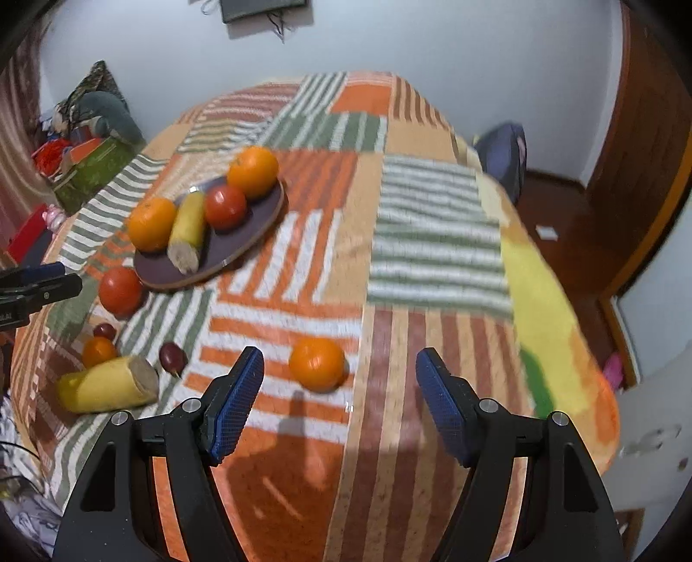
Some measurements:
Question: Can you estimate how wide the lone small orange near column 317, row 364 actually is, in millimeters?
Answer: That'd be about 36 mm.

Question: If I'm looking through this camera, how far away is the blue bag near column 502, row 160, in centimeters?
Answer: Approximately 101.9 cm.

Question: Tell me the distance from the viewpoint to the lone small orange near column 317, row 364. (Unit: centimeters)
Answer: Depth: 14.9 cm.

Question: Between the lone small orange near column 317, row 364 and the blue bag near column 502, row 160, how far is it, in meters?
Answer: Straight line: 1.360 m.

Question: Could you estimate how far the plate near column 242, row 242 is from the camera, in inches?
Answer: About 9.1 in from the camera.

